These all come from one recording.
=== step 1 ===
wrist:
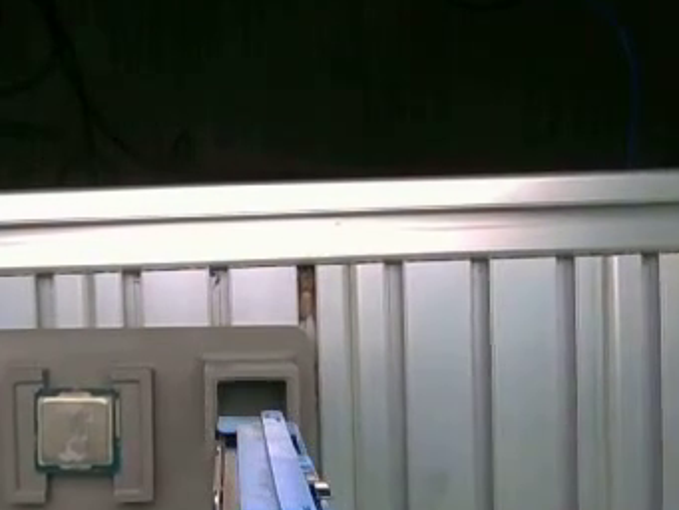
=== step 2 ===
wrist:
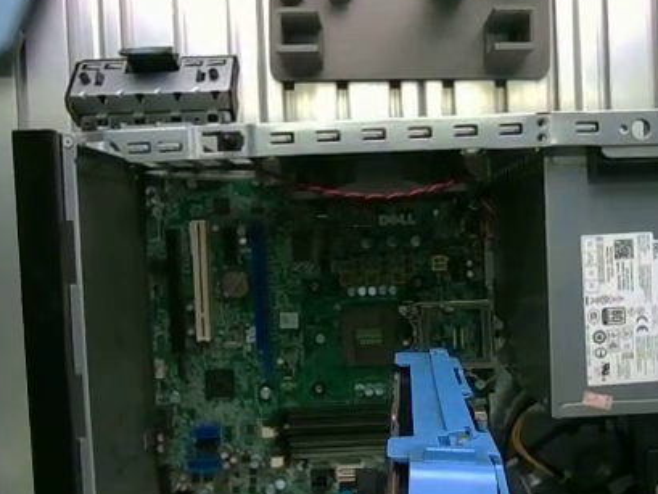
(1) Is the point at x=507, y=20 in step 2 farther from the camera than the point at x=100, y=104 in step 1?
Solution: Nope.
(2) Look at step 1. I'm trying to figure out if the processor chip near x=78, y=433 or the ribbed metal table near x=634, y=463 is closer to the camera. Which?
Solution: The processor chip.
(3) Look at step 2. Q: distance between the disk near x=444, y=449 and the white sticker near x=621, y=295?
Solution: 8.6 in.
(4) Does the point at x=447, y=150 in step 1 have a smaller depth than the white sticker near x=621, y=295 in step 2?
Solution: Nope.
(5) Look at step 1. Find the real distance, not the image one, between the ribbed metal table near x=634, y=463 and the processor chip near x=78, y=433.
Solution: 10.0 in.
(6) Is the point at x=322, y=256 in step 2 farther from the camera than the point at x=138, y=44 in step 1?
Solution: Nope.
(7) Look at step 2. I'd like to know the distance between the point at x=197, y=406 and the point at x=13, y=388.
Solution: 5.7 in.
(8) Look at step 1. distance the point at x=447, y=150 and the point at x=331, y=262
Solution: 35.3 in.
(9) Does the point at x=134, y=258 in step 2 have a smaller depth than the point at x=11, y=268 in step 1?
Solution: Nope.
